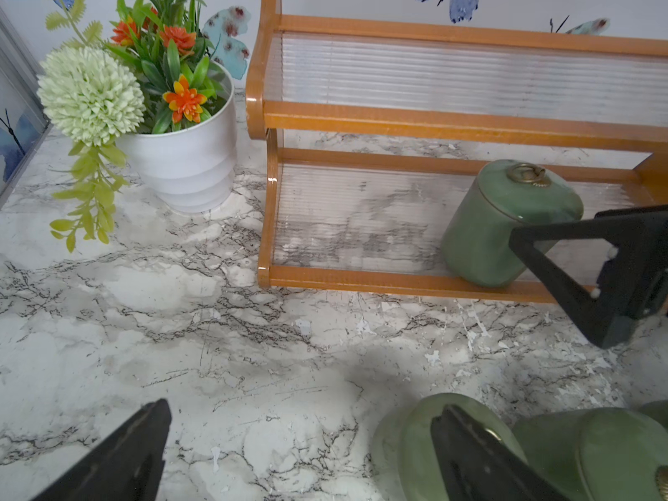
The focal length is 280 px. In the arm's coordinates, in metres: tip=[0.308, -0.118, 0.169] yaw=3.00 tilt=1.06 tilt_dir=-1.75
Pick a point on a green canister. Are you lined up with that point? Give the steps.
Green canister: at (516, 195)
Spot straight below the gripper: (286, 439)
Error right in the image ≈ 0.174 m
Error up in the image ≈ 0.146 m
Image right, in the arm's axes = (cos(yaw), sin(yaw)) = (cos(3.00), sin(3.00)) = (-0.990, 0.141)
Image up, in the arm's axes = (-sin(yaw), cos(yaw)) = (-0.141, -0.990)
Move = error right × image right + error up × image up = 0.174 × (-0.990, 0.141) + 0.146 × (-0.141, -0.990) = (-0.193, -0.120) m
New position = tip + move = (0.308, -0.118) + (-0.193, -0.120) = (0.115, -0.238) m
Length of the move = √((-0.193)² + (-0.120)²) = 0.227 m
Lined up (within 0.02 m)? 0.227 ≥ 0.02, so no
